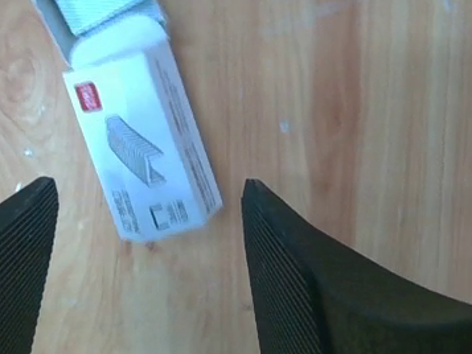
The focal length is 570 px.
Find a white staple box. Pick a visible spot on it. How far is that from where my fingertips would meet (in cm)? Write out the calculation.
Where the fingertips would meet: at (148, 191), depth ≈ 14.9 cm
White staple box: at (95, 1), depth ≈ 16.3 cm
Ahead = object depth − fingertip depth = 16.3 − 14.9 = 1.4 cm
Right of the fingertips ≈ -1.6 cm
Down from the fingertips ≈ -5.3 cm
Total distance = √(ahead² + right² + down²) = √(1.4² + (-1.6)² + (-5.3)²) = 5.7 cm
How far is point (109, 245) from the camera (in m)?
0.196
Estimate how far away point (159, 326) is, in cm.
20.1
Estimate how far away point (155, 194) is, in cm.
16.5
